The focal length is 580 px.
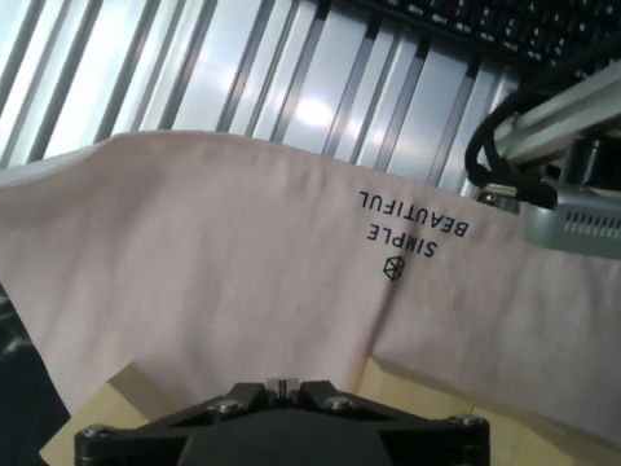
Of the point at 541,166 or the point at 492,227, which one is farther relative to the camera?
the point at 492,227

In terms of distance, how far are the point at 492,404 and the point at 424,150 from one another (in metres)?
0.184

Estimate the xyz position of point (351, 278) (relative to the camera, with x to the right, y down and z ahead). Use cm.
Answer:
(2.9, 3.3, 42.4)

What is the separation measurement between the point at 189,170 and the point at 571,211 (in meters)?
0.265

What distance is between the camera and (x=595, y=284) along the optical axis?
0.432m

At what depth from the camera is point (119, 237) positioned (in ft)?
1.378

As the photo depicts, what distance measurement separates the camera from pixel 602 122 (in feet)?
0.901

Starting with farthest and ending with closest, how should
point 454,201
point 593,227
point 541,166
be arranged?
point 454,201 > point 541,166 > point 593,227

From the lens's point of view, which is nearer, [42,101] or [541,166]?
[541,166]

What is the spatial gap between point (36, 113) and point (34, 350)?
17.2cm

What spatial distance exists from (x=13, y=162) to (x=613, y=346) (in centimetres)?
45.5

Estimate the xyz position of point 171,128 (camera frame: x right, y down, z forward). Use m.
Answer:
(-0.103, -0.077, 0.429)

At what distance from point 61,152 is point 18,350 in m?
0.146

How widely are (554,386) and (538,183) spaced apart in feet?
0.788

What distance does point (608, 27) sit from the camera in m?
0.423

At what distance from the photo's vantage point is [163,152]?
1.358 feet

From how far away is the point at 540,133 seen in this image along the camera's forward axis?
33.5cm

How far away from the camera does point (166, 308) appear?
41.9 centimetres

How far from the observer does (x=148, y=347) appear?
418mm

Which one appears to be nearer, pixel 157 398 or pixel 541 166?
pixel 541 166

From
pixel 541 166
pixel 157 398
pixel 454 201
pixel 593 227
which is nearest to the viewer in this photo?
pixel 593 227

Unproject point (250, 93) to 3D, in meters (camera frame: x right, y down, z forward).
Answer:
(-0.045, -0.103, 0.431)

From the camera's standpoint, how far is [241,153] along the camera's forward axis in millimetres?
419
